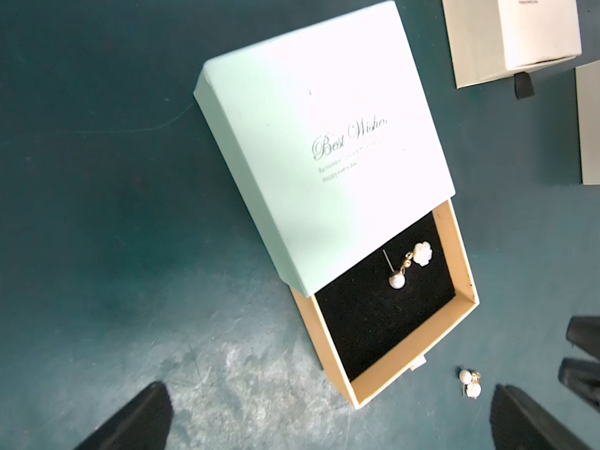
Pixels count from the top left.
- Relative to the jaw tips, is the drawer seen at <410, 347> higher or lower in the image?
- higher
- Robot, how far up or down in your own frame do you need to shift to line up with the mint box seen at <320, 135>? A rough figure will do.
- up 57 mm
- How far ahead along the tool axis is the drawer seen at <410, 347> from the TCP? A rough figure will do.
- 67 mm
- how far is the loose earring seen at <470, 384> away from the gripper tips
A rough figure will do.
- 166 mm
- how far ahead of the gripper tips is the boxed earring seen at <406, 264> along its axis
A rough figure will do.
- 89 mm
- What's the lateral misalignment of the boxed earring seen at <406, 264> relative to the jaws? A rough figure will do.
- right 40 mm
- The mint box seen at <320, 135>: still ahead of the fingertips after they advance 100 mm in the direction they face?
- nope
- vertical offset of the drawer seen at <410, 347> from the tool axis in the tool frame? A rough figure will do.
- down 49 mm
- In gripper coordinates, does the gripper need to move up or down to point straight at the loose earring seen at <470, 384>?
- down
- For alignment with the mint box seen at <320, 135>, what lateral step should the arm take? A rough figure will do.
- left 5 mm
